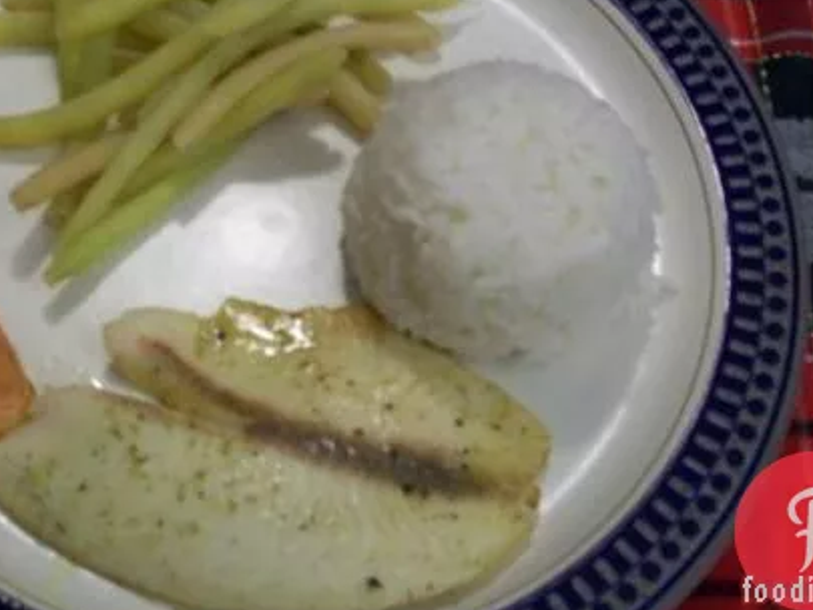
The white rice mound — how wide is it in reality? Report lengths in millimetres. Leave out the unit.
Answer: 78
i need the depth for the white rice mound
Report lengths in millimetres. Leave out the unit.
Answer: 512
